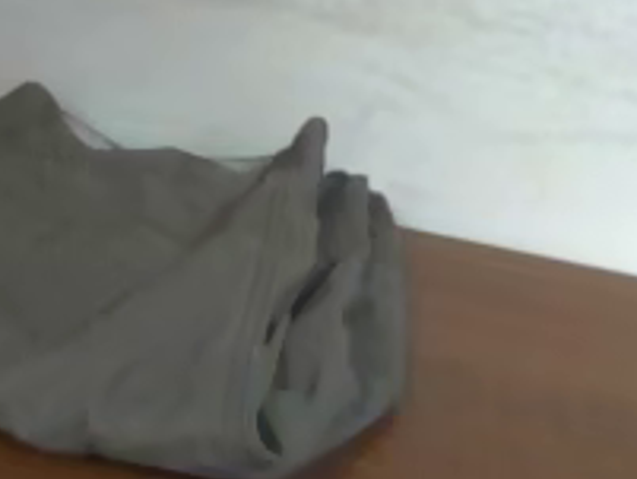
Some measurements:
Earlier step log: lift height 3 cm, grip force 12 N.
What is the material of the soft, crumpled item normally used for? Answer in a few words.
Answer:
Making clothes and other fabric goods
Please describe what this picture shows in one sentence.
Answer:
A folded, crumpled grey-brown cloth item sits on a brown surface in front of a whitish background.
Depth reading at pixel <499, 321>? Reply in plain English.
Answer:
It's 54.5 centimetres away.
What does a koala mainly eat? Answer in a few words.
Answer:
Eucalyptus leaves
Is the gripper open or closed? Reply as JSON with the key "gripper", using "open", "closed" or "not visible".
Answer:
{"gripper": "not visible"}
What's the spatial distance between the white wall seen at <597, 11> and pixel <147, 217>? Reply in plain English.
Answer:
Close to 26.8 centimetres.
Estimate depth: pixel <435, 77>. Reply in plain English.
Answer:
Depth: 60.1 centimetres.
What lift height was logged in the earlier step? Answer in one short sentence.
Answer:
The logged lift height was 3 cm.
